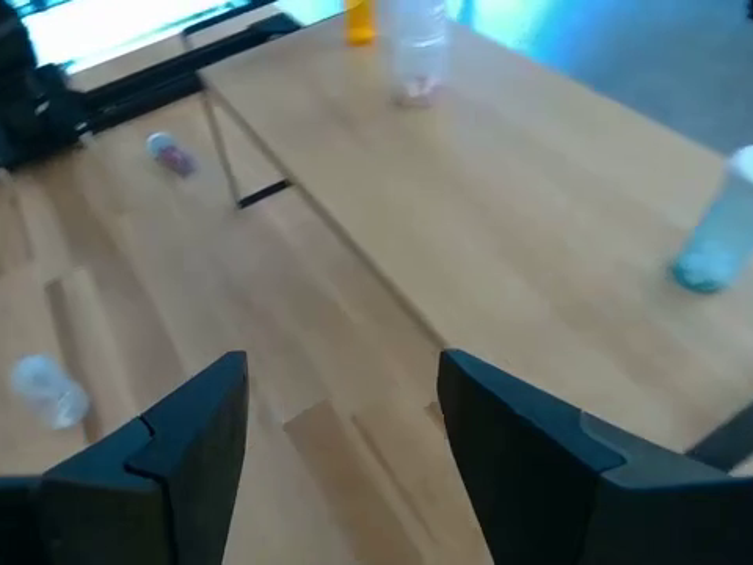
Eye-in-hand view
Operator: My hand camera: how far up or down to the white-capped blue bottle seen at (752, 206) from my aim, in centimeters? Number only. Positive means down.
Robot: -1.7
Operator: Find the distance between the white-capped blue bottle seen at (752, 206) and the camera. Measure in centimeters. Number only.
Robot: 18.7
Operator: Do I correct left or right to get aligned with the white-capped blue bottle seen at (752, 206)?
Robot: right
